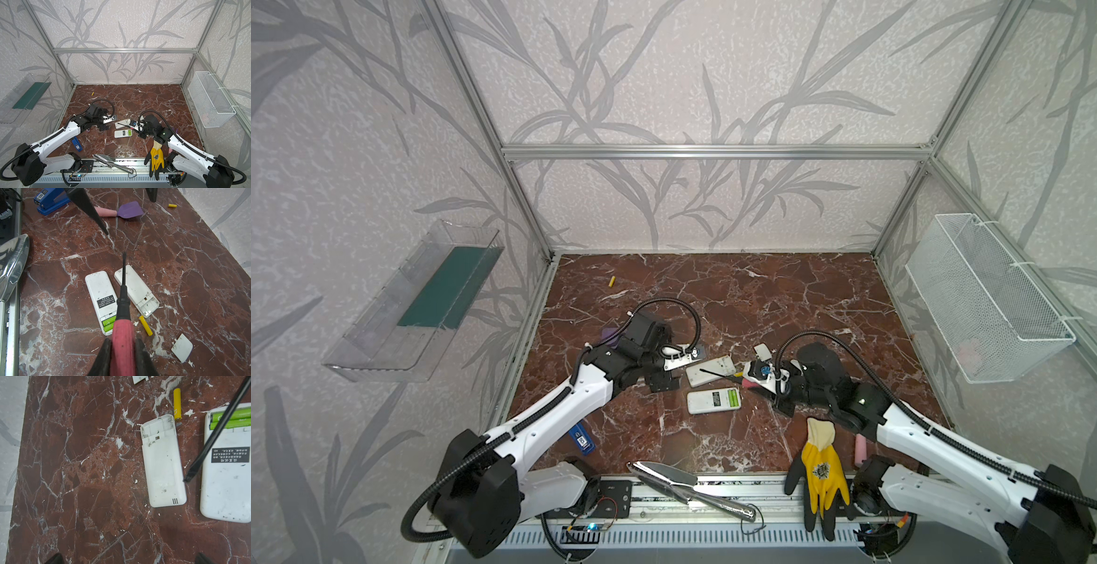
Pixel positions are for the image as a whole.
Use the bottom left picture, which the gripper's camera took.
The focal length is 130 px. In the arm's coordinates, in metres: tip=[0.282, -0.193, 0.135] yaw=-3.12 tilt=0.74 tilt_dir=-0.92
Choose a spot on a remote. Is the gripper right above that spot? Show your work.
Remote: at (228, 490)
Going straight down, the gripper lands at: (167, 528)
Error right in the image ≈ 0.078 m
Error up in the image ≈ 0.050 m
Image right, in the arm's axes = (cos(yaw), sin(yaw)) = (cos(-3.12), sin(-3.12)) = (-1.000, -0.022)
Image up, in the arm's axes = (-sin(yaw), cos(yaw)) = (0.022, -1.000)
Move = error right × image right + error up × image up = 0.078 × (-1.000, -0.022) + 0.050 × (0.022, -1.000) = (-0.077, -0.052) m
Goal = tip + move = (0.282, -0.193) + (-0.077, -0.052) = (0.205, -0.245) m
Distance to move = √((-0.077)² + (-0.052)²) = 0.093 m
Lined up (within 0.02 m)? 0.093 ≥ 0.02, so no
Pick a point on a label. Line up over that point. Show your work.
Label: at (230, 454)
Going straight down, the gripper lands at: (167, 528)
Error right in the image ≈ 0.083 m
Error up in the image ≈ 0.090 m
Image right, in the arm's axes = (cos(yaw), sin(yaw)) = (cos(-3.12), sin(-3.12)) = (-1.000, -0.022)
Image up, in the arm's axes = (-sin(yaw), cos(yaw)) = (0.022, -1.000)
Move = error right × image right + error up × image up = 0.083 × (-1.000, -0.022) + 0.090 × (0.022, -1.000) = (-0.081, -0.092) m
Goal = tip + move = (0.282, -0.193) + (-0.081, -0.092) = (0.201, -0.285) m
Distance to move = √((-0.081)² + (-0.092)²) = 0.123 m
Lined up to begin with (within 0.02 m)? 0.123 ≥ 0.02, so no
